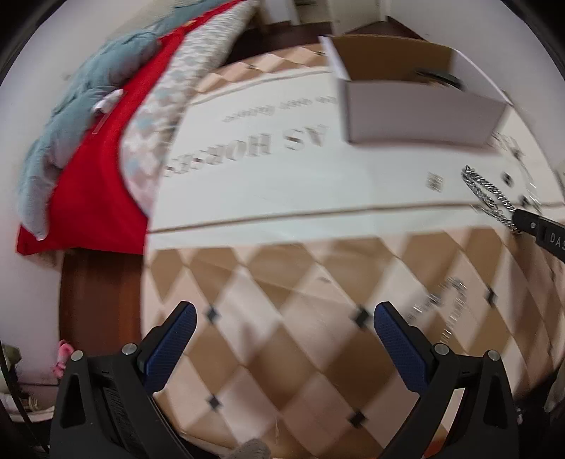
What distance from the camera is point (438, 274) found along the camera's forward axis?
0.442 ft

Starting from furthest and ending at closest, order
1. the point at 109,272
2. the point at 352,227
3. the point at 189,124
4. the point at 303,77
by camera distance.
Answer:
the point at 109,272 > the point at 189,124 > the point at 303,77 > the point at 352,227

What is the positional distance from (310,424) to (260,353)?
73 mm

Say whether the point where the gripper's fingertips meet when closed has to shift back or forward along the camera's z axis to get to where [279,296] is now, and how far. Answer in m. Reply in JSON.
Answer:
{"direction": "forward", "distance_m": 0.030}

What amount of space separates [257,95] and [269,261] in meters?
0.23

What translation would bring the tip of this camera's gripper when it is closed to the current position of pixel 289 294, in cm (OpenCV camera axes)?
(0.4, 0.6, 2.9)

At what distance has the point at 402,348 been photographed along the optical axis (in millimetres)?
75

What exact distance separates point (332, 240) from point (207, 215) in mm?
120

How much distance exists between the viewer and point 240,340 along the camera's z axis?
157 millimetres

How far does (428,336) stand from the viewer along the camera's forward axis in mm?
123

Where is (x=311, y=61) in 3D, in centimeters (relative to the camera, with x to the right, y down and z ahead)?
(4.2, -28.1, 25.6)

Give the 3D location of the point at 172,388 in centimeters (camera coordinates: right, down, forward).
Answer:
(-11.1, 14.7, 15.5)

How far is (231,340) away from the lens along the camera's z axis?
15.9 cm

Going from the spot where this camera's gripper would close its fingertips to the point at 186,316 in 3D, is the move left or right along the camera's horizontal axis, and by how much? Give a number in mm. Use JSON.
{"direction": "left", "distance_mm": 50}

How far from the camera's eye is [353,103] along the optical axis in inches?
5.65

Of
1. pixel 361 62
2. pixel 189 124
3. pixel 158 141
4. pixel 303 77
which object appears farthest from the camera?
pixel 158 141

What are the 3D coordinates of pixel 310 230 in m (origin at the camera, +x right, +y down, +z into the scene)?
(0.021, -0.007, 0.172)

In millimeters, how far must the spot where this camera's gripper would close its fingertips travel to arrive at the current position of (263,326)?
44

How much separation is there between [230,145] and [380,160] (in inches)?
6.40

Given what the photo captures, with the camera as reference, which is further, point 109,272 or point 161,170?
point 109,272

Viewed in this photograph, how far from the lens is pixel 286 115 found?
0.22 m

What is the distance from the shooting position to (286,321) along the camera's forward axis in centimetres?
15.4

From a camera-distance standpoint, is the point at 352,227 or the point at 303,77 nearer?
the point at 352,227

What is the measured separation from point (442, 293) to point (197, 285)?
0.671 feet

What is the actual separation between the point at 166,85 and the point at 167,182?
303 mm

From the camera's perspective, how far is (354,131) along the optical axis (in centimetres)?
17.3
